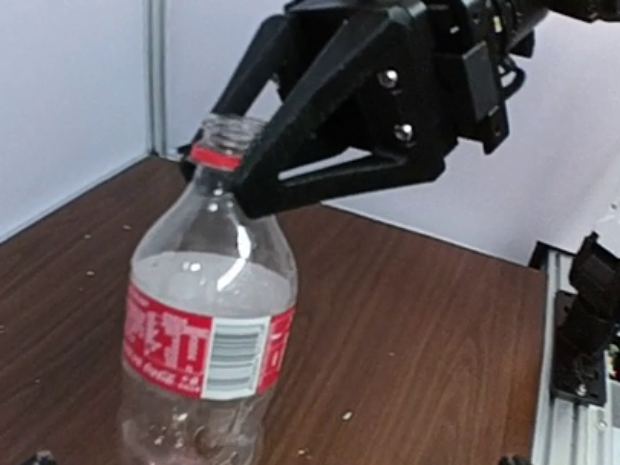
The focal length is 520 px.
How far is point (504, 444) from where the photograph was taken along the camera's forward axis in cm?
44.6

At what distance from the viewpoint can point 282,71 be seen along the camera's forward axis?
0.20 meters

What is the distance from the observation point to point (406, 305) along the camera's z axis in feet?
2.02

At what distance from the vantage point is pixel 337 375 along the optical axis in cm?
50.9

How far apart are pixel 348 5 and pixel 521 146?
61.5cm

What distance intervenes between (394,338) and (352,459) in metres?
0.17

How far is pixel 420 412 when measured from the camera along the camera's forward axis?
476 mm

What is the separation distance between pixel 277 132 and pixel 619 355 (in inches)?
23.21

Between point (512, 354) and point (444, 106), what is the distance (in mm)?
458

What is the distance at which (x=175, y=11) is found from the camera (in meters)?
0.82

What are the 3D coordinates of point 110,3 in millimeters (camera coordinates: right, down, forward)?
(-316, -370, 730)

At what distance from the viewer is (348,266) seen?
0.67m

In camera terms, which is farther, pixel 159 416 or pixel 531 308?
pixel 531 308

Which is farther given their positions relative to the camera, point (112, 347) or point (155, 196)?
point (155, 196)

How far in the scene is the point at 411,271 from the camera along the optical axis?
0.68 metres

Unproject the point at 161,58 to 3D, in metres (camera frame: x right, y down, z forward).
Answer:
(-0.265, -0.314, 0.866)

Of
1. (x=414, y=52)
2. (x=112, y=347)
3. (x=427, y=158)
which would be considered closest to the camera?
(x=414, y=52)

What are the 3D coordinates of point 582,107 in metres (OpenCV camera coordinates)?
(0.387, -0.173, 0.645)

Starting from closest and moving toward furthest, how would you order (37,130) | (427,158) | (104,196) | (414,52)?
(414,52)
(427,158)
(37,130)
(104,196)

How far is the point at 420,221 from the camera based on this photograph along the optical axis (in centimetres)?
82.2

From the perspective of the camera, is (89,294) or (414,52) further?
(89,294)

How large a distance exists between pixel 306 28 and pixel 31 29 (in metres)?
0.60

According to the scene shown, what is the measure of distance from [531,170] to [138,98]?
67.5 centimetres
